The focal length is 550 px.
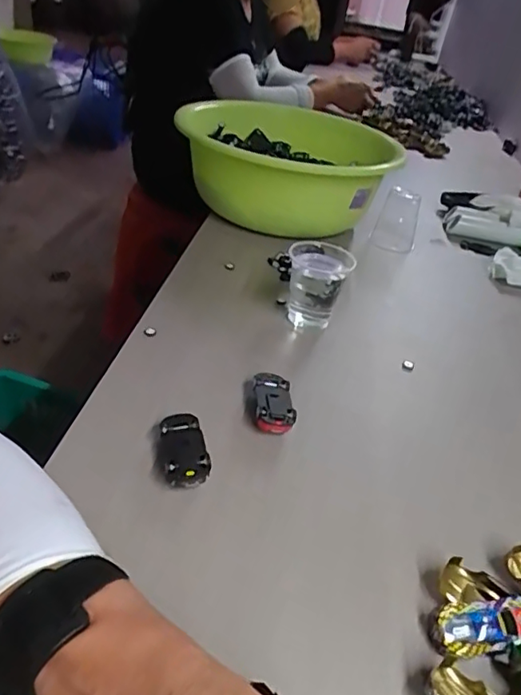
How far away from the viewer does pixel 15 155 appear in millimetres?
2558

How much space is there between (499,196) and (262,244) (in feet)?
1.273

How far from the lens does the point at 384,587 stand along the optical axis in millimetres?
351

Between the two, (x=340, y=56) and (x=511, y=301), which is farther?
(x=340, y=56)

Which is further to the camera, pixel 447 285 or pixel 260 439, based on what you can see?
pixel 447 285

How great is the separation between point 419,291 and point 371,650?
44.2 centimetres

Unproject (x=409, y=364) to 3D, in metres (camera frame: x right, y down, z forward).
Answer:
(0.146, 0.017, 0.542)

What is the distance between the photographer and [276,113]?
0.804 meters

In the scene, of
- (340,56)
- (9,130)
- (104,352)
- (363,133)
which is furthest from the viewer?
(9,130)

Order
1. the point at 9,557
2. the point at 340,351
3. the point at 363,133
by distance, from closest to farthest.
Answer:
the point at 9,557
the point at 340,351
the point at 363,133

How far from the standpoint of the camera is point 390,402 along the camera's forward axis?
53.0cm

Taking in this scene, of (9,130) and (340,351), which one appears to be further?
(9,130)

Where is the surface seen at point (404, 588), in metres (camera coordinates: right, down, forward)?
(0.091, 0.152, 0.348)

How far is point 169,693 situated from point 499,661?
0.212 m

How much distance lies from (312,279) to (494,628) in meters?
0.346

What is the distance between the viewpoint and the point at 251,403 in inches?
18.44

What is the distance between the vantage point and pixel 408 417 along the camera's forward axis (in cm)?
53.1

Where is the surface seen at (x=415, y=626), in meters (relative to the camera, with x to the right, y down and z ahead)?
(0.092, 0.165, 0.327)

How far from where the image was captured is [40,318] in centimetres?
173.0

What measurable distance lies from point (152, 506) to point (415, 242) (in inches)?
22.23

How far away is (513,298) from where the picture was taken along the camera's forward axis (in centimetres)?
68.5

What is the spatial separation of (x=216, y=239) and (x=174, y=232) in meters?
0.652

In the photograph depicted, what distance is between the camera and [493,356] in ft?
1.874
